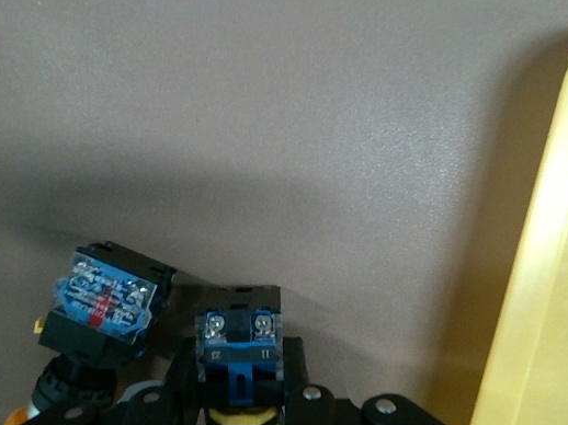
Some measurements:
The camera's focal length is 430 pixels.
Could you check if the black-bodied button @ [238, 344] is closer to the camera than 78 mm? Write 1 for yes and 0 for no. 0
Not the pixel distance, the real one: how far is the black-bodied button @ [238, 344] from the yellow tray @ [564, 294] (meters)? Approx. 0.132 m
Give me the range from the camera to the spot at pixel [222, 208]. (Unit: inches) Approx. 6.8 in
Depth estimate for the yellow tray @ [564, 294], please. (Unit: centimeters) Approx. 17.2 cm
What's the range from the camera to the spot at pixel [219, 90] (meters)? Approx. 0.170 m
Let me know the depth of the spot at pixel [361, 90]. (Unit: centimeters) Approx. 16.9 cm
